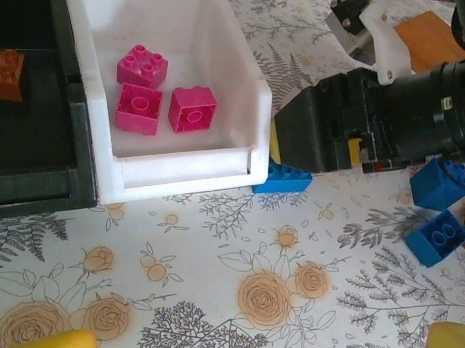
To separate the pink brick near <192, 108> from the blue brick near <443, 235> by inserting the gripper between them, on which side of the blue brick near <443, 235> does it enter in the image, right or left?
Left.
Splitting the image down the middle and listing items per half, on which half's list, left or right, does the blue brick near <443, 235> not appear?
Left.
